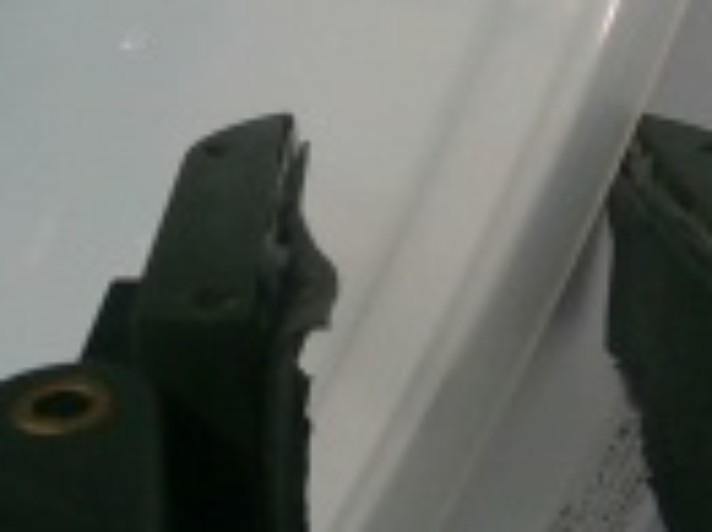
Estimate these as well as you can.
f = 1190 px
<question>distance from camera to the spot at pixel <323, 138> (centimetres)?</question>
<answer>9.9</answer>
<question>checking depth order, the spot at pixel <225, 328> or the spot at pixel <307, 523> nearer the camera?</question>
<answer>spot at pixel <225, 328></answer>
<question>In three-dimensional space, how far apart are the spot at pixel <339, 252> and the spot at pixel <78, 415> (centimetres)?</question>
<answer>3.4</answer>
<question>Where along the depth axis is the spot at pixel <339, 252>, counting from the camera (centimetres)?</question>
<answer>9.6</answer>
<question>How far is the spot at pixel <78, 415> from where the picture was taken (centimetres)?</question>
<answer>6.6</answer>
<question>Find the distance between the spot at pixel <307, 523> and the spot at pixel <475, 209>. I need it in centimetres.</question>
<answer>2.7</answer>
